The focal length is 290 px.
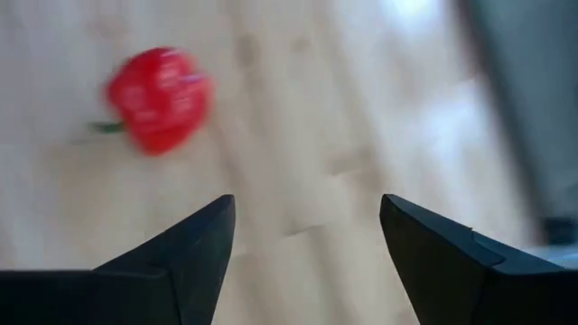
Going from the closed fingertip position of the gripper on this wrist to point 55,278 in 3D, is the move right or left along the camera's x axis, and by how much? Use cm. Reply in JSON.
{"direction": "left", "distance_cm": 3.8}

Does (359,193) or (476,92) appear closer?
(359,193)

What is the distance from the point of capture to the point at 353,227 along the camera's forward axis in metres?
0.34

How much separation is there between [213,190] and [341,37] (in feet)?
0.81

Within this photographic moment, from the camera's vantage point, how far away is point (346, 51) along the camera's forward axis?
37.1cm

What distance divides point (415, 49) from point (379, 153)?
170 mm

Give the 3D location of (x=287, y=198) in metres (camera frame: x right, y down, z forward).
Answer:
(0.000, 0.039, 0.319)

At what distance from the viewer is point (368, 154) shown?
1.186ft

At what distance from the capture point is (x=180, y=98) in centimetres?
23.3

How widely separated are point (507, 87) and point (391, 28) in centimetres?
23.2

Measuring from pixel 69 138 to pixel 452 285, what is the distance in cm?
30.4

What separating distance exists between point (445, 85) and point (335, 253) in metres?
0.29

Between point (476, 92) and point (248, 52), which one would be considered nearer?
point (248, 52)

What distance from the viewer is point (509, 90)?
471mm

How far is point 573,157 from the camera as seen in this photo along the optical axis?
500 mm

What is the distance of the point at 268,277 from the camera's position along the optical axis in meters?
0.30

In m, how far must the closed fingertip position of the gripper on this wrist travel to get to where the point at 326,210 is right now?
0.23

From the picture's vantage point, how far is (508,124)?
45.7 cm

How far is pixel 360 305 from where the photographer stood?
332mm

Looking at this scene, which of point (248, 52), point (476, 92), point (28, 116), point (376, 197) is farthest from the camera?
point (476, 92)

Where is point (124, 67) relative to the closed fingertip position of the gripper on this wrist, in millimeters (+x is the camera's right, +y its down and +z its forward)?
(-133, -90, 109)

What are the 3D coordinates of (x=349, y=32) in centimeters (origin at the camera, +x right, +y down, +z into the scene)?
(8.0, -16.8, 37.7)

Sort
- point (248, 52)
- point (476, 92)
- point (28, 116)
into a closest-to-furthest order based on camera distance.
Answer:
point (28, 116), point (248, 52), point (476, 92)

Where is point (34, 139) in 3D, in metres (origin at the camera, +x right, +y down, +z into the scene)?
(-0.217, -0.019, 0.249)

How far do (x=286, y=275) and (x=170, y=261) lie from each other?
10.54 inches

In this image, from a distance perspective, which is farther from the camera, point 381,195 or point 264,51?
point 381,195

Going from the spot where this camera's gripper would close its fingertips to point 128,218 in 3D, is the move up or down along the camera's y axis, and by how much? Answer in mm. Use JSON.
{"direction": "down", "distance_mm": 32}
